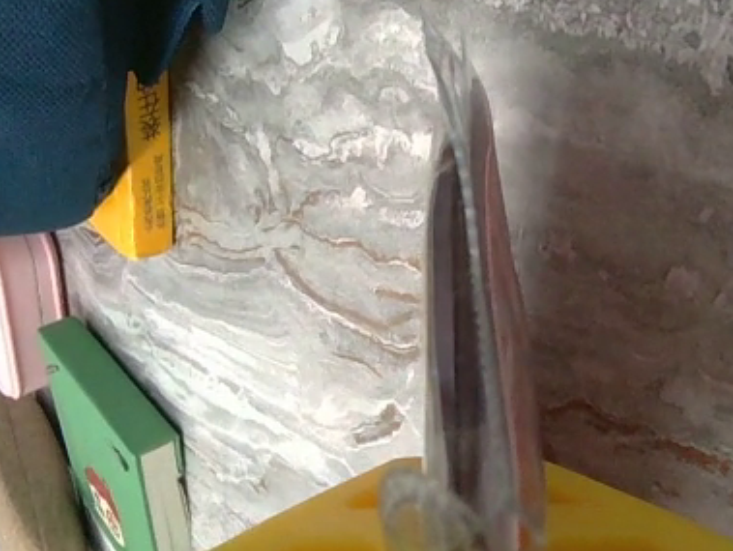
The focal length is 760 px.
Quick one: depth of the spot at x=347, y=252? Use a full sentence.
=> From where the picture was taken, the spot at x=347, y=252 is about 169mm away.
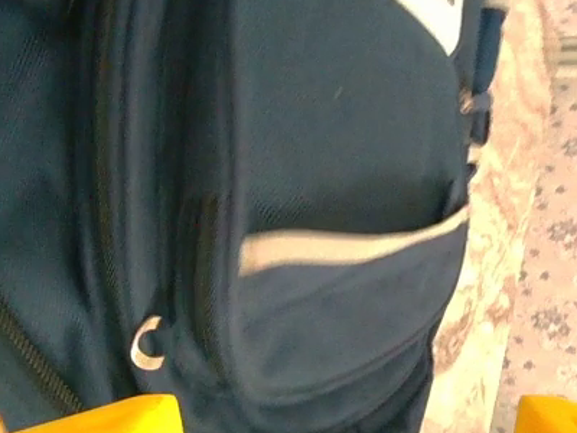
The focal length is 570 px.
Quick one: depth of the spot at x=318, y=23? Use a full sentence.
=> From where the picture was taken, the spot at x=318, y=23 is about 194mm away.
